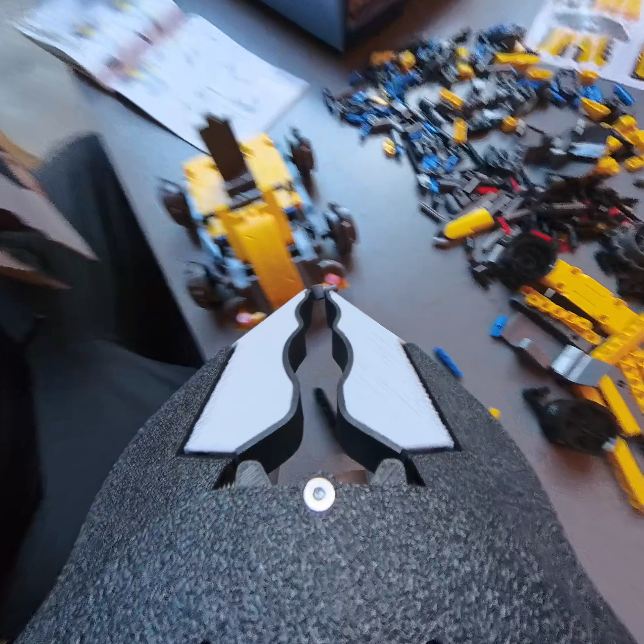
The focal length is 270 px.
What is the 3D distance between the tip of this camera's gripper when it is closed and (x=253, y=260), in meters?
0.053

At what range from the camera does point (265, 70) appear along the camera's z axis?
28.6cm

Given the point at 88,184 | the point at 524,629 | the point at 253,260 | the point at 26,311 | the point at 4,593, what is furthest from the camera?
the point at 88,184

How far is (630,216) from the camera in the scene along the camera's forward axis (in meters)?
0.204

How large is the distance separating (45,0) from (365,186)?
1.712 ft

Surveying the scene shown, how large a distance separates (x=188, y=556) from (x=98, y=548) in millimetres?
18

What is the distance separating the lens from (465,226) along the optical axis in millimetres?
210

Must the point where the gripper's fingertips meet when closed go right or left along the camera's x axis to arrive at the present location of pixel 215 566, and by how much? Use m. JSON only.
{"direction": "left", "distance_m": 0.016}

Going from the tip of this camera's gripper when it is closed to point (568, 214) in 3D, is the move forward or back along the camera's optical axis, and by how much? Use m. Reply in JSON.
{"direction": "forward", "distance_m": 0.055}

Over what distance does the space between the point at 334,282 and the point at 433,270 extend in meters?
0.086

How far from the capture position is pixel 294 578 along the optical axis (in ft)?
0.136

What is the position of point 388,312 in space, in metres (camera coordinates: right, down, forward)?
(0.050, -0.007, 0.206)

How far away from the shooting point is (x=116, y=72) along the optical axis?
29.3 centimetres

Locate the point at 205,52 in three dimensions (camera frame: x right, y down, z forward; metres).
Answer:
(-0.125, -0.289, 0.290)

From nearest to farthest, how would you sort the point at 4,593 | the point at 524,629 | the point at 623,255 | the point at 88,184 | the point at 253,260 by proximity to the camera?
1. the point at 524,629
2. the point at 253,260
3. the point at 623,255
4. the point at 4,593
5. the point at 88,184

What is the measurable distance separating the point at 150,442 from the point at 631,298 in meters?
0.295

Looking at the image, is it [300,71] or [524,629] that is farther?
[300,71]

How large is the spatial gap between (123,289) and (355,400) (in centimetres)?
38.7

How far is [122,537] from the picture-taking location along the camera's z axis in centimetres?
4.9

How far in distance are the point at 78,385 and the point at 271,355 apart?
302mm

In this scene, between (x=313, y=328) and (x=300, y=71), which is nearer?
(x=313, y=328)

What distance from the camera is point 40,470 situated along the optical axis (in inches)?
9.98

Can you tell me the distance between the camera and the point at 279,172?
0.651 ft

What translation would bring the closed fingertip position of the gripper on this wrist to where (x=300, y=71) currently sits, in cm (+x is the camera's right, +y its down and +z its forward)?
(-2.2, -24.8, 13.0)

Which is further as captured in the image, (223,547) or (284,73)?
(284,73)

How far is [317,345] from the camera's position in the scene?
0.203 metres

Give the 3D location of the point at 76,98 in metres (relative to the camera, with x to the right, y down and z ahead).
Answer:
(-1.228, -1.122, 1.354)
